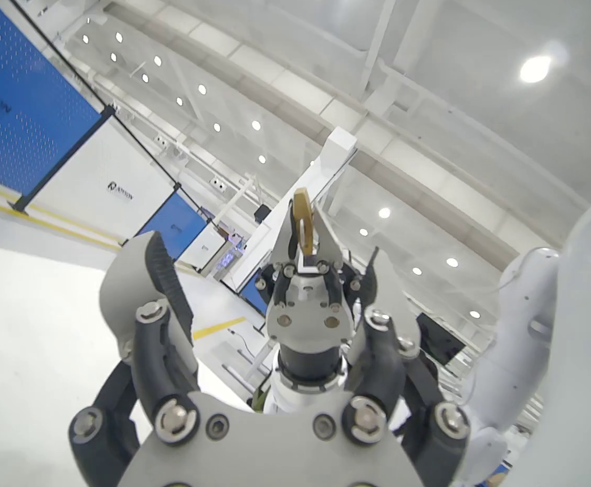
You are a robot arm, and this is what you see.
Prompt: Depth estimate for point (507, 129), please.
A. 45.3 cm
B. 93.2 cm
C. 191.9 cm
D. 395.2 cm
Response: D

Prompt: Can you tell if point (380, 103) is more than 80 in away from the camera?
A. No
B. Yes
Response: B

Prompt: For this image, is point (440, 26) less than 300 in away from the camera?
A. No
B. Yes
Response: B

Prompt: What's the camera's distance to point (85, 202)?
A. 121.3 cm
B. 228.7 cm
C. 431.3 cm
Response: B

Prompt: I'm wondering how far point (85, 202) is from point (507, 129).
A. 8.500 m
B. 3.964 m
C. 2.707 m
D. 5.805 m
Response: D

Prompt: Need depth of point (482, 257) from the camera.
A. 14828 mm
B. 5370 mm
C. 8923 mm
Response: B

